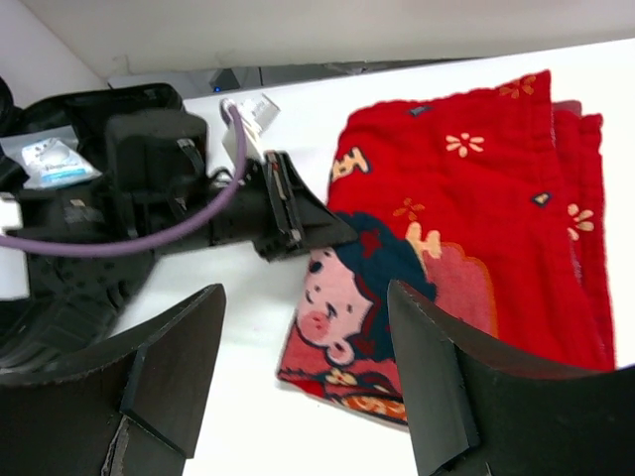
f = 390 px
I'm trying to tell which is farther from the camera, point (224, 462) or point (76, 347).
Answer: Point (76, 347).
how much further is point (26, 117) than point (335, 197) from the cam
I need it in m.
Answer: Approx. 0.234 m.
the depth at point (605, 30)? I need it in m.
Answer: Approx. 0.504 m.
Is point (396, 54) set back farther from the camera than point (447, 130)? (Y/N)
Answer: Y.
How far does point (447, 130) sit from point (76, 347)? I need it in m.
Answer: Approx. 0.491 m.
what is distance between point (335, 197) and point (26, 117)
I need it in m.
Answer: Approx. 0.609 m.
